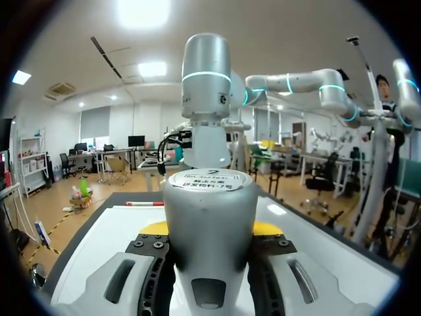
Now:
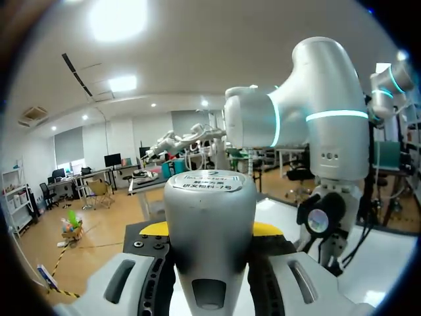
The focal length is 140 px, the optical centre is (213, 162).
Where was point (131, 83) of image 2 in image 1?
[160, 69]
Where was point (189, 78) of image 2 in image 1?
hidden
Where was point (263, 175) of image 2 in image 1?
[281, 179]
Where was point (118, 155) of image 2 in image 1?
[143, 137]
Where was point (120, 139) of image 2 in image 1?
[146, 122]
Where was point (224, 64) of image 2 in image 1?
[255, 59]
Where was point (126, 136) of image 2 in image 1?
[153, 120]
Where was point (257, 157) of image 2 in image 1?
[277, 158]
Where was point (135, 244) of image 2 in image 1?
on the gripper
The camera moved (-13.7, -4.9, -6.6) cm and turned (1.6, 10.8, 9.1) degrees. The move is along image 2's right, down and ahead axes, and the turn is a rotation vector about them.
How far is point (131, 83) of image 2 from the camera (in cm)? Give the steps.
Same point in image 1: (160, 69)
Lens distortion: too large to triangulate
Depth ≈ 217.4 cm
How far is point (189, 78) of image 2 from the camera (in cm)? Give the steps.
Same point in image 1: hidden, so can't triangulate
Depth ≈ 274.7 cm
